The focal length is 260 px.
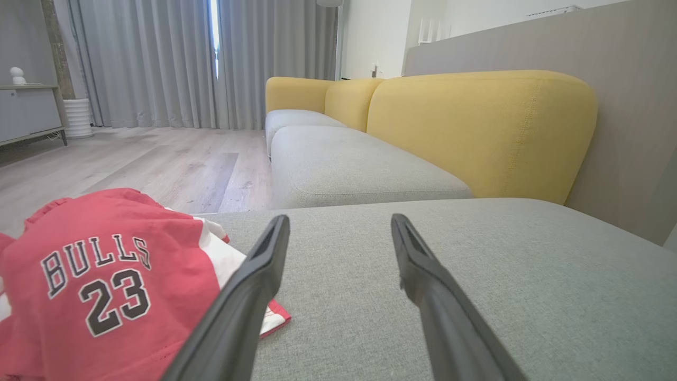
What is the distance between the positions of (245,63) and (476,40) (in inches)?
112.52

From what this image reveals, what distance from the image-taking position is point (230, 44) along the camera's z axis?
10.059 feet

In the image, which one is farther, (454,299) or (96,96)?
(96,96)

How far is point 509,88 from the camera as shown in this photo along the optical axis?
2.357ft

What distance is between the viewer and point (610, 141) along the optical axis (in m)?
0.720

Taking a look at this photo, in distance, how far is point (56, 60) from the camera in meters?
2.157

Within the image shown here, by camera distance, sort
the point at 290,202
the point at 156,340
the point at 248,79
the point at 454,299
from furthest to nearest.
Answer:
the point at 248,79 → the point at 290,202 → the point at 156,340 → the point at 454,299

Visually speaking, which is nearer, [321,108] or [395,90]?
[395,90]

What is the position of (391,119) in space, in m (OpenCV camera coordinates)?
(0.281, -0.434, 1.362)

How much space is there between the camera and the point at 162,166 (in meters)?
1.761

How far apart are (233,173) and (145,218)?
1.604m

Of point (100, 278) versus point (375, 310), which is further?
point (375, 310)

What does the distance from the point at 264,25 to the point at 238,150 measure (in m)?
1.828

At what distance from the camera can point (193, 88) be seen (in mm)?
3129

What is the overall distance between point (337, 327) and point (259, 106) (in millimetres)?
3625

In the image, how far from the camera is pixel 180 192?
1.380m

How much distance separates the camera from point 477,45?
1186 millimetres

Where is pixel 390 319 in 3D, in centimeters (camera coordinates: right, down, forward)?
(4.6, 10.4, 22.8)

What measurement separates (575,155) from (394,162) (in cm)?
52.7

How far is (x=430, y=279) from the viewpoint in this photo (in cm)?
7.3

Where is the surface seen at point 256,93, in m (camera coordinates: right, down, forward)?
(-1.060, -1.415, 3.342)

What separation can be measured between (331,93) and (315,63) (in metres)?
1.225

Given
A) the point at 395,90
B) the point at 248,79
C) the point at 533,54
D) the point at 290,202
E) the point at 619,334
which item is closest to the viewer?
the point at 619,334
